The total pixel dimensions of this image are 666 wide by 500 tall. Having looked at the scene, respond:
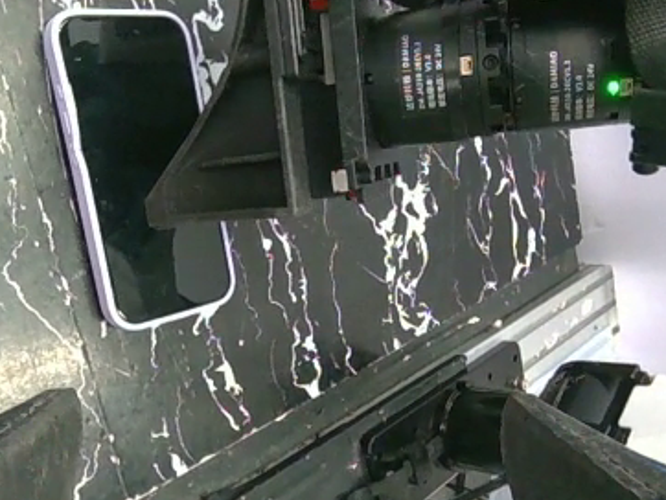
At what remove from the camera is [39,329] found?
0.323m

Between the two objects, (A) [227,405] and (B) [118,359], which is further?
(A) [227,405]

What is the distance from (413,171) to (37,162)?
0.275 metres

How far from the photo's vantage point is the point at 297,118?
0.282m

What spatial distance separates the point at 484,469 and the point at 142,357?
27.5cm

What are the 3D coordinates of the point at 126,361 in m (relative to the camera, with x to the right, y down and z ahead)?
(-0.104, 0.056, 0.354)

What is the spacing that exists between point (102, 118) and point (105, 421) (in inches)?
5.80

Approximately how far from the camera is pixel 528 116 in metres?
0.292

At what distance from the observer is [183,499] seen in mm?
378

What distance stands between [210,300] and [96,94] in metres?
0.117

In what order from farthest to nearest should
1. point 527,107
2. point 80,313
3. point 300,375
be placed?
point 300,375 > point 80,313 > point 527,107

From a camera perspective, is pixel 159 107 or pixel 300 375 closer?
pixel 159 107

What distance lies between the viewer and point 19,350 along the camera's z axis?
315mm

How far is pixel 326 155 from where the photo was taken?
300mm

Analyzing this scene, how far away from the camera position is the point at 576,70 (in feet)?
0.906

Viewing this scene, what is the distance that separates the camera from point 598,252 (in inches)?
29.13

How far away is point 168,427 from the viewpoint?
369 millimetres

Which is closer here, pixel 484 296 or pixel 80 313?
pixel 80 313

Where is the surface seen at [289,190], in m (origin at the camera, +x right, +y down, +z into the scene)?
(-0.017, -0.022, 0.280)

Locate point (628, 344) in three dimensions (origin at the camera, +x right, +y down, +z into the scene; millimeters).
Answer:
(309, 100, 761)

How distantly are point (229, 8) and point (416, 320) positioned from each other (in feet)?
0.807

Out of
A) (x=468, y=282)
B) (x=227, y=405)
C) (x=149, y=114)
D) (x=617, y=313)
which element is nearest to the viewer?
(x=149, y=114)

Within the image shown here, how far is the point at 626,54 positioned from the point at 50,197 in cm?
24.7
